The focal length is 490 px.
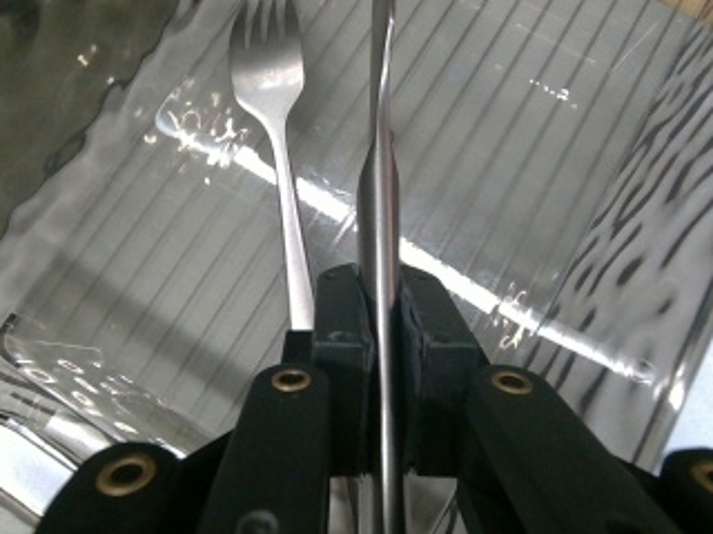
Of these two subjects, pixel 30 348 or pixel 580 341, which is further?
pixel 30 348

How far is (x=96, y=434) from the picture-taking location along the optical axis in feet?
0.47

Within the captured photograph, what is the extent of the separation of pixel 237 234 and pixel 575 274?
0.11 m

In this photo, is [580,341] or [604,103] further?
[604,103]

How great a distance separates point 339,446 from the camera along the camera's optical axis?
78 mm

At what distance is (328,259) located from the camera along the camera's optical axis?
0.519 feet

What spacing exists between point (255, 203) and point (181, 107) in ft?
0.15

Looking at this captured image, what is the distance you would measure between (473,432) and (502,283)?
0.10 m

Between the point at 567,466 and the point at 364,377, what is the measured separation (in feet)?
0.10

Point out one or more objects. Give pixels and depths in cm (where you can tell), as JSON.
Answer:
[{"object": "fork", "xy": [272, 101], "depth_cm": 16.4}, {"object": "metal utensil", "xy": [379, 190]}]

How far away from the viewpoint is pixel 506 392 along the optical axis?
0.07 metres

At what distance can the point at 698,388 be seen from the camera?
0.494 feet

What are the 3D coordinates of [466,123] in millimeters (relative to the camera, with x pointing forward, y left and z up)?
(172, -38, 50)

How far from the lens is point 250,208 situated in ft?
0.53

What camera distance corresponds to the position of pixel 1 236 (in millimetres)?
154

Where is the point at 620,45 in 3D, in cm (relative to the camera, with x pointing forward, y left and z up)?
(17.9, -9.5, 8.0)

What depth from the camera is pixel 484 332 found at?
0.16 metres

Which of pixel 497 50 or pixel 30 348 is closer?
pixel 30 348
